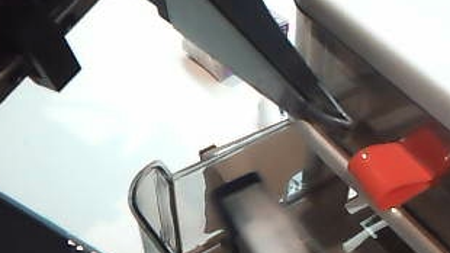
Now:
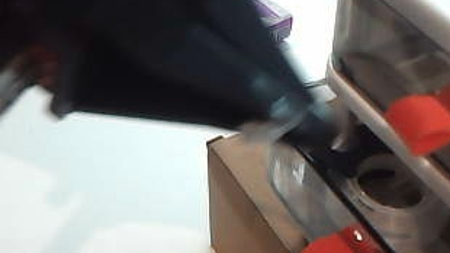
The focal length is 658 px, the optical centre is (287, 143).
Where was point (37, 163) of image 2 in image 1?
[23, 182]
